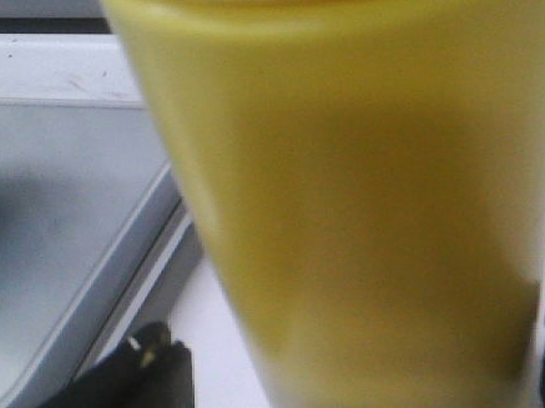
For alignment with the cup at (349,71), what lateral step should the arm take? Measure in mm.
left: 3 millimetres

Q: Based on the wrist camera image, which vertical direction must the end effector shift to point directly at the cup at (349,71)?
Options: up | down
up

